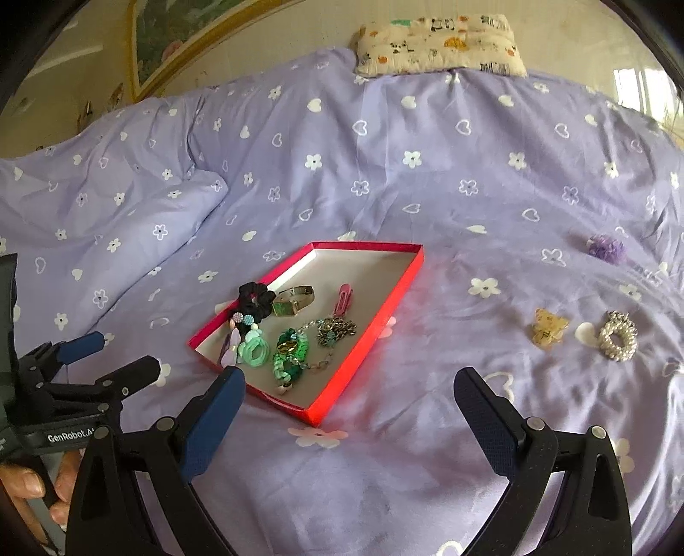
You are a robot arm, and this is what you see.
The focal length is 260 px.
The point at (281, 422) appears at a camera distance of 7.3 in.
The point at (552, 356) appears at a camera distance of 7.6 in.
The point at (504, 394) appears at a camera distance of 7.0 in.
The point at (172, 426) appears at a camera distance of 2.4 in.
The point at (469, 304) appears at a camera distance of 11.1 in.
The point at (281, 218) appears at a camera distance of 24.0 in.
